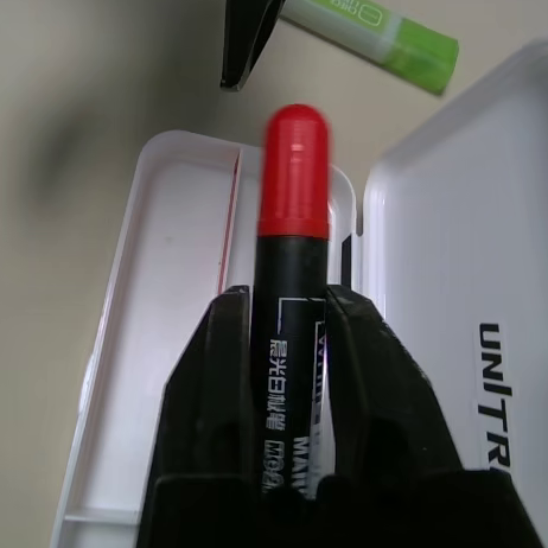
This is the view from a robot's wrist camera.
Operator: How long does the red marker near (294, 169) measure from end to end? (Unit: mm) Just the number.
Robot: 91
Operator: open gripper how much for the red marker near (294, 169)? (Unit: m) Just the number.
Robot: 0.017
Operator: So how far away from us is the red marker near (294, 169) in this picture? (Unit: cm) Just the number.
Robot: 11.6
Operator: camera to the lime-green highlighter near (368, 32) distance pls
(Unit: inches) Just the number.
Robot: 8.8
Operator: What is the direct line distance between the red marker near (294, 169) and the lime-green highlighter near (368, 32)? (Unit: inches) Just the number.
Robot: 5.9
